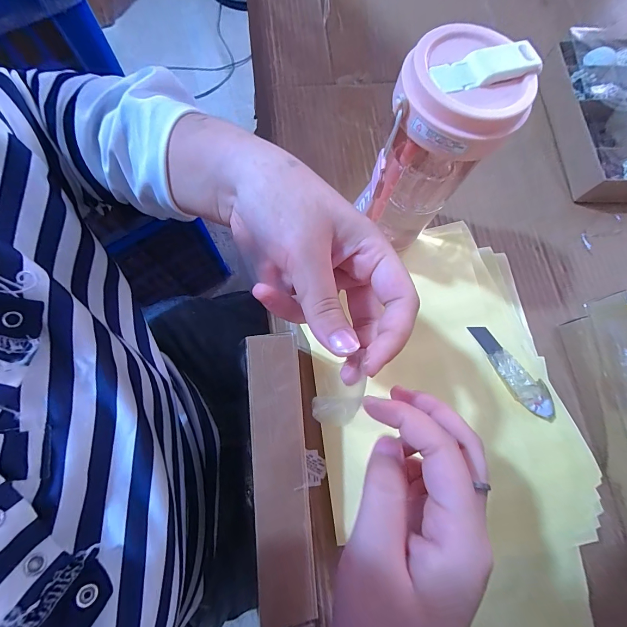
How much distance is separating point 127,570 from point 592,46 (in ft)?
2.24

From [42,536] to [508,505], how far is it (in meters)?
0.34

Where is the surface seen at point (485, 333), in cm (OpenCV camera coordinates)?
(17.7, 2.1, 32.2)

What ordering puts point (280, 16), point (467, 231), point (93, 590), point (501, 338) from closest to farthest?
point (93, 590) < point (501, 338) < point (467, 231) < point (280, 16)

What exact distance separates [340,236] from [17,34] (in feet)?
1.56

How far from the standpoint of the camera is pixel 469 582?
4.94 inches

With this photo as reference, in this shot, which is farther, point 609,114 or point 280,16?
point 280,16

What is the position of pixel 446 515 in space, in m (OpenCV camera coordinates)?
(0.057, 0.087, 0.134)

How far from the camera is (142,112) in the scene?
0.20m

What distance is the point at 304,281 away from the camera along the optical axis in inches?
6.28

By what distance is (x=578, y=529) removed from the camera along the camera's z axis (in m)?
0.28

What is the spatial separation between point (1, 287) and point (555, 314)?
18.31 inches

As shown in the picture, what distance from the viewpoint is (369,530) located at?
13.8 centimetres

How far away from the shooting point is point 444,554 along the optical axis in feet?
0.42

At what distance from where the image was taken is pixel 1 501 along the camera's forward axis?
0.491ft

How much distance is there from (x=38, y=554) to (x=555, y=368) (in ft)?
1.40

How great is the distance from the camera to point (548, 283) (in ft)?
1.14

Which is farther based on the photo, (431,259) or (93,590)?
(431,259)

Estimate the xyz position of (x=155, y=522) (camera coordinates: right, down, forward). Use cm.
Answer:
(-9.8, 13.0, 19.4)

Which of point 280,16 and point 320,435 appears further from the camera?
point 280,16

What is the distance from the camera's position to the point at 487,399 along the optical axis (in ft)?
0.98

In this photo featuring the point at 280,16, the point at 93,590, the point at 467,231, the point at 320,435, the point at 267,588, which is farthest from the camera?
the point at 280,16

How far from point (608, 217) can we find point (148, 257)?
0.86 metres
